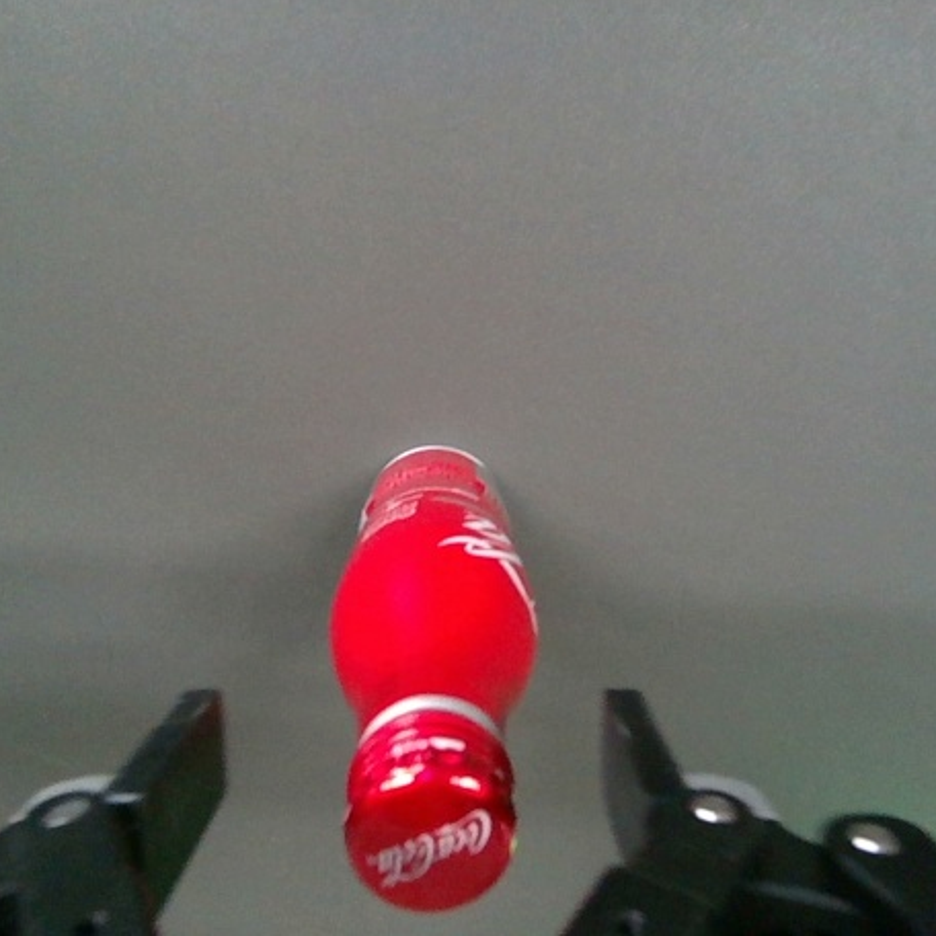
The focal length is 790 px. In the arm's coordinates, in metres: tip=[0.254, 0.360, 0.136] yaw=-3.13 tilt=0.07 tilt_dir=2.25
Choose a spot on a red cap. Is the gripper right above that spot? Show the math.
Red cap: pixel (432, 813)
Where the gripper would land: (403, 716)
Error right in the image ≈ 0.005 m
Error up in the image ≈ 0.000 m
Image right, in the arm's axes = (cos(yaw), sin(yaw)) = (cos(-3.13), sin(-3.13)) = (-1.000, -0.012)
Image up, in the arm's axes = (-sin(yaw), cos(yaw)) = (0.012, -1.000)
Move = error right × image right + error up × image up = 0.005 × (-1.000, -0.012) + 0.000 × (0.012, -1.000) = (-0.005, 0.000) m
New position = tip + move = (0.254, 0.360) + (-0.005, 0.000) = (0.249, 0.360) m
Distance to move = √((-0.005)² + 0.000²) = 0.005 m
Lined up (within 0.02 m)? 0.005 < 0.02, so yes
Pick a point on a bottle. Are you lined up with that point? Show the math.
Bottle: pixel (432, 627)
Where the gripper would land: (403, 716)
Error right in the image ≈ 0.006 m
Error up in the image ≈ 0.016 m
Image right, in the arm's axes = (cos(yaw), sin(yaw)) = (cos(-3.13), sin(-3.13)) = (-1.000, -0.012)
Image up, in the arm's axes = (-sin(yaw), cos(yaw)) = (0.012, -1.000)
Move = error right × image right + error up × image up = 0.006 × (-1.000, -0.012) + 0.016 × (0.012, -1.000) = (-0.006, -0.016) m
New position = tip + move = (0.254, 0.360) + (-0.006, -0.016) = (0.248, 0.344) m
Distance to move = √((-0.006)² + (-0.016)²) = 0.017 m
Lined up (within 0.02 m)? 0.017 < 0.02, so yes
